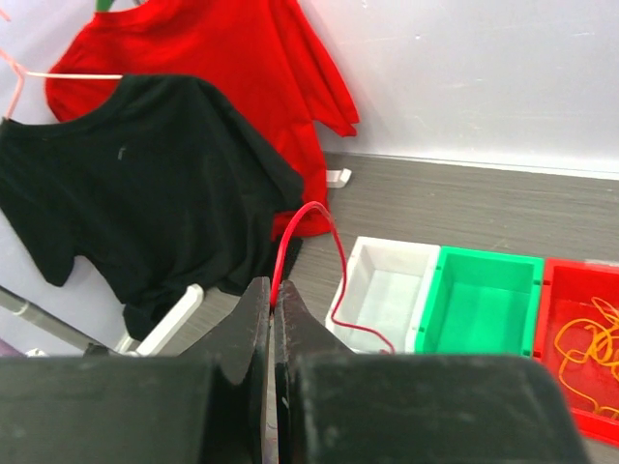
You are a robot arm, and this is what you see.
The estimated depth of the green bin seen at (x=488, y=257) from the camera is 0.544 meters.
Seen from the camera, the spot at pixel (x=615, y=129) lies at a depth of 0.600 meters.
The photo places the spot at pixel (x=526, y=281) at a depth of 0.553 meters.
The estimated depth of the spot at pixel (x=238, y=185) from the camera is 0.580 meters.
